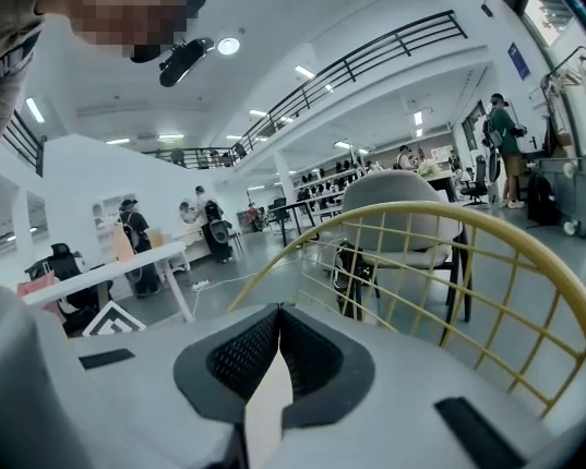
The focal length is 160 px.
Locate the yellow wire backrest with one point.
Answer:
(500, 266)

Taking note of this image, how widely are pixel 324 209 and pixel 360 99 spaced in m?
2.78

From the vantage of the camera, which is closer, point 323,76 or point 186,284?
point 186,284

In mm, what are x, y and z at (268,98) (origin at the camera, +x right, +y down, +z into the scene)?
(-933, -5597, 5391)

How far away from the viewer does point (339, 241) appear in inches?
97.61

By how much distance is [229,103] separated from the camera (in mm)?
4882

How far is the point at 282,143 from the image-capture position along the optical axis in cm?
400.2

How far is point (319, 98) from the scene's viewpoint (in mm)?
3260

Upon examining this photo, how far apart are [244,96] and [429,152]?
27.452ft

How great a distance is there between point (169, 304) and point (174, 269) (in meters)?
1.44

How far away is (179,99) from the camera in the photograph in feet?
12.61

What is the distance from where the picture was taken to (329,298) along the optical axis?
1220mm

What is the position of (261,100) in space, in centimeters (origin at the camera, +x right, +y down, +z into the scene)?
(-125.4, -550.3, 539.3)

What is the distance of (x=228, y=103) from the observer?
191.09 inches

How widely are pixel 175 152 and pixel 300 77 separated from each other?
5.34 m

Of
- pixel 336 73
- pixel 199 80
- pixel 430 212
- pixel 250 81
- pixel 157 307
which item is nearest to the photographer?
pixel 430 212

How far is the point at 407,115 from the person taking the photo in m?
3.42

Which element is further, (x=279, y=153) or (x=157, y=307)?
(x=279, y=153)
